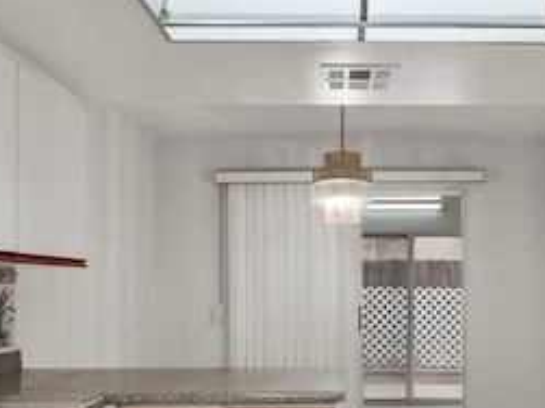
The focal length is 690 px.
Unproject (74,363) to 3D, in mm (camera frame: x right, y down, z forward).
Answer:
(-1090, 905, 3944)

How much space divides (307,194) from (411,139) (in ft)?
2.99

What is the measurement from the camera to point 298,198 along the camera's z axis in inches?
214

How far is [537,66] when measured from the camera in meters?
2.72

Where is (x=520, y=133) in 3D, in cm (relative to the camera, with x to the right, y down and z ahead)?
(187, -52, 512)

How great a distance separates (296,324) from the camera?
5.38 meters

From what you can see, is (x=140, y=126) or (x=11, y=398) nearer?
(x=11, y=398)

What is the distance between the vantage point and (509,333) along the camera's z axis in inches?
204

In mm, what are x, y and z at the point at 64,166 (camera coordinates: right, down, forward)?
(-863, -146, 3078)

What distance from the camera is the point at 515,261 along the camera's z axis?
5.23m

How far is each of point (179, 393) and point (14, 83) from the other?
126cm

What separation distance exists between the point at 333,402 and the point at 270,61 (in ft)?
4.39

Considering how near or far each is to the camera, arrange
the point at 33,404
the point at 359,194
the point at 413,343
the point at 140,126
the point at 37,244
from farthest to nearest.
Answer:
1. the point at 413,343
2. the point at 140,126
3. the point at 359,194
4. the point at 37,244
5. the point at 33,404

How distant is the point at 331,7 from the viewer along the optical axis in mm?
2338

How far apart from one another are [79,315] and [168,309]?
4.92 ft

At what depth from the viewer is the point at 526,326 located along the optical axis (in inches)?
203

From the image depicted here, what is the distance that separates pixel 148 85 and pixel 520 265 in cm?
333

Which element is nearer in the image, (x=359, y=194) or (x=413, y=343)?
(x=359, y=194)

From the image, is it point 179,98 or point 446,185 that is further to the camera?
point 446,185

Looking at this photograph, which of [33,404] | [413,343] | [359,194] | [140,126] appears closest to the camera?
[33,404]

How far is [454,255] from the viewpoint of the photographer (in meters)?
7.65

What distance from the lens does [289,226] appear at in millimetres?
5430

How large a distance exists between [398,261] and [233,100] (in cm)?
461
